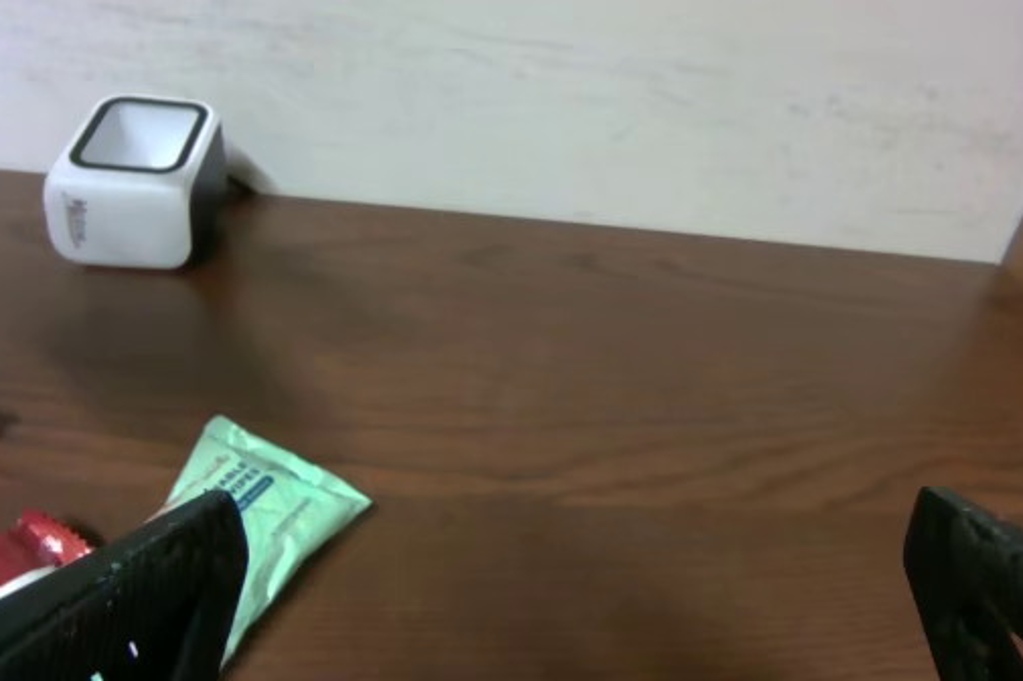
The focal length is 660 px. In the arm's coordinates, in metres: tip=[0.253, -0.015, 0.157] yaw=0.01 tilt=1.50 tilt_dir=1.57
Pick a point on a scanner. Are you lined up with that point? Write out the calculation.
Scanner: at (132, 181)
Spot straight below the gripper: below the image
Offset right in the image ~ -0.278 m
Offset up in the image ~ 0.345 m
Image right, in the arm's axes = (cos(yaw), sin(yaw)) = (cos(0.01), sin(0.01)) = (1.000, 0.010)
Image up, in the arm's axes = (-sin(yaw), cos(yaw)) = (-0.010, 1.000)
Move = offset right * image right + offset up * image up = -0.278 * (1.000, 0.010) + 0.345 * (-0.010, 1.000) = (-0.281, 0.342) m
New position = tip + move = (0.253, -0.015) + (-0.281, 0.342) = (-0.028, 0.327) m
Length of the move = sqrt((-0.281)**2 + 0.342**2) = 0.443 m
Lined up (within 0.02 m)? 0.443 >= 0.02, so no
